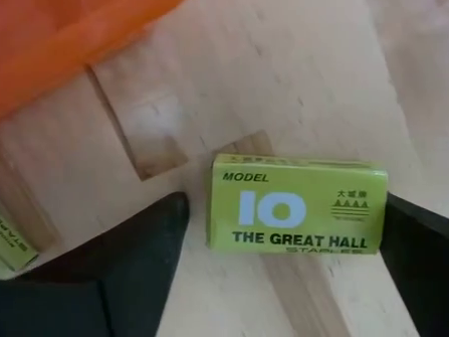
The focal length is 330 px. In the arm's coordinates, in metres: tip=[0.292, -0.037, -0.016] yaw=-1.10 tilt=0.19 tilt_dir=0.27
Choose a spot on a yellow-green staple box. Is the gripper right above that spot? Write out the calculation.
Yellow-green staple box: pixel (298, 205)
Going straight down, the gripper lands at: (286, 212)
Offset right in the image ≈ 0.002 m
Offset up in the image ≈ 0.007 m
Image right, in the arm's axes = (cos(yaw), sin(yaw)) = (cos(-1.10), sin(-1.10)) = (0.454, -0.891)
Image up, in the arm's axes = (-sin(yaw), cos(yaw)) = (0.891, 0.454)
Move = offset right * image right + offset up * image up = 0.002 * (0.454, -0.891) + 0.007 * (0.891, 0.454) = (0.007, 0.001) m
Target = tip + move = (0.292, -0.037) + (0.007, 0.001) = (0.299, -0.036) m
Distance to move = sqrt(0.007^2 + 0.001^2) = 0.007 m
Lined up (within 0.02 m)? 0.007 < 0.02, so yes
